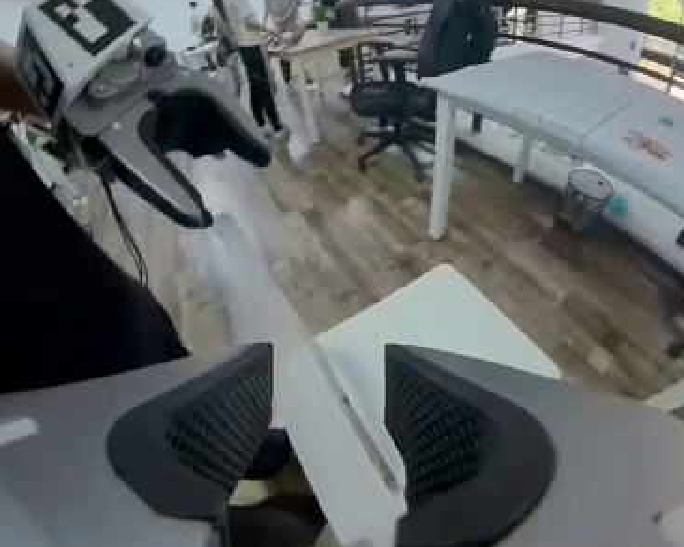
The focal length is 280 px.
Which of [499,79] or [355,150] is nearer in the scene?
[499,79]

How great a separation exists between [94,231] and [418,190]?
227.6cm

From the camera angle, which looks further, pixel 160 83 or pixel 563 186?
pixel 563 186

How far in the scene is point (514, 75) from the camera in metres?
0.726

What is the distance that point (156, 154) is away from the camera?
0.146 metres

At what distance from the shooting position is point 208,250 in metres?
1.449

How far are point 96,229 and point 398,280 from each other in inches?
83.15

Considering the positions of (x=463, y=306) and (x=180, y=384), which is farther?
(x=463, y=306)

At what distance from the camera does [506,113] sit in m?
0.610

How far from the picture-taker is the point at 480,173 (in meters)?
1.556

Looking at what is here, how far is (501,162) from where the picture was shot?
1582 mm

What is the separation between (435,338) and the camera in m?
0.619

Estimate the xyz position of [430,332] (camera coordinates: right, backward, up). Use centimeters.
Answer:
(19.3, -62.8, -13.4)

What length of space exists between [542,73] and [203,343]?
167.5cm

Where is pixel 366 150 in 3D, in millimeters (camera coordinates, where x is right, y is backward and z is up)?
(182, -1876, 863)

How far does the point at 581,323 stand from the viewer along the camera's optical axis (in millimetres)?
963

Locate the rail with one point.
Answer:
[334,420]

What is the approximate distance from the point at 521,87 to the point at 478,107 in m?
0.167
